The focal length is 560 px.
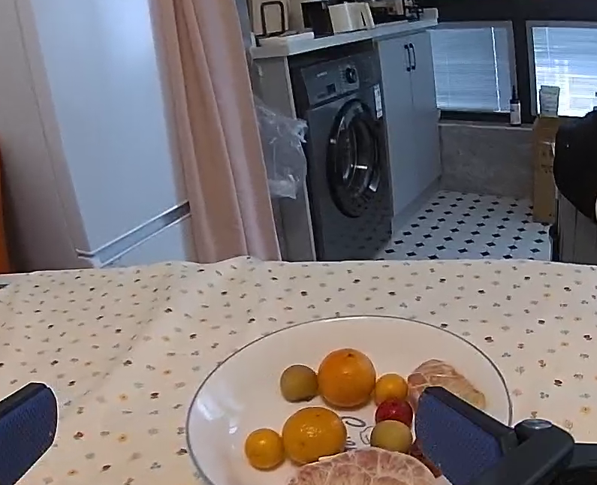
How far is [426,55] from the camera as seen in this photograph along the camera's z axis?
8.422 ft

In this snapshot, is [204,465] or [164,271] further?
[164,271]

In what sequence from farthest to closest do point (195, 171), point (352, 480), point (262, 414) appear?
point (195, 171), point (262, 414), point (352, 480)

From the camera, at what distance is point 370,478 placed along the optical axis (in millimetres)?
296

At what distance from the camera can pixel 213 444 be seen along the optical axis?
0.335m

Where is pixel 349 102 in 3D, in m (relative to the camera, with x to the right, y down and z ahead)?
(0.188, -0.500, 1.966)

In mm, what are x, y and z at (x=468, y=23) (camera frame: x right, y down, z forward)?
(882, -1097, 2597)

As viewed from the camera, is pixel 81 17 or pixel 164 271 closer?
pixel 164 271

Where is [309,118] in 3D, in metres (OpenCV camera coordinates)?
(0.037, -0.390, 1.751)

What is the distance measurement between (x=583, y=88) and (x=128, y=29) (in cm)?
221.7

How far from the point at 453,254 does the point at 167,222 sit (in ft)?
4.271

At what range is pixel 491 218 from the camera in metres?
2.494

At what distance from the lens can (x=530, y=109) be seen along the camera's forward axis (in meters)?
2.579

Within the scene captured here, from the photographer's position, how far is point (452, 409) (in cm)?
11.1

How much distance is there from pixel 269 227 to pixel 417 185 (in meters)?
1.285

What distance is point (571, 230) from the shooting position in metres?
1.169

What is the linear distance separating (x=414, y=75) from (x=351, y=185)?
793mm

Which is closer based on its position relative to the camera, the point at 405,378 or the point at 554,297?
the point at 405,378

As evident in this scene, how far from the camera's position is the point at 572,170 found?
1.100 metres

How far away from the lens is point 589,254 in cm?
114.6

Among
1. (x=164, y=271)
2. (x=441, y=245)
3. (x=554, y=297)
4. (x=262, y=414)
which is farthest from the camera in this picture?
(x=441, y=245)

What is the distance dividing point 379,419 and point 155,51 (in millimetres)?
1109

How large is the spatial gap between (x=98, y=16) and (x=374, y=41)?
130.6 cm
